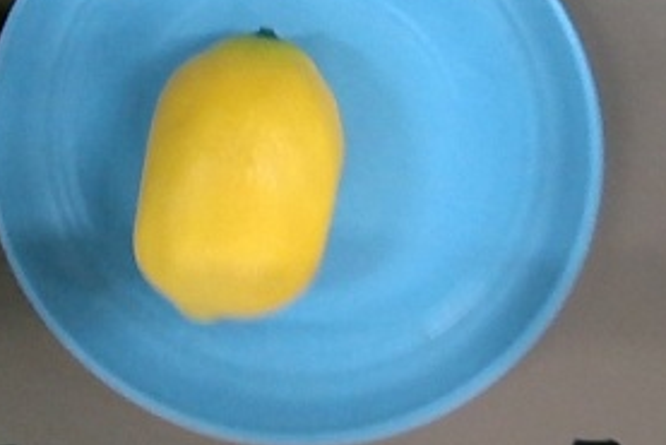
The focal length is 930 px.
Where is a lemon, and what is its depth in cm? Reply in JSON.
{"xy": [244, 152], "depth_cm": 25.8}
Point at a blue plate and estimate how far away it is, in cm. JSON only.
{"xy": [441, 39], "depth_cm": 30.0}
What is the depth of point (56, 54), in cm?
29.8
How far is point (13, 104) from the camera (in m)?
0.296
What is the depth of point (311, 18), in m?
0.303
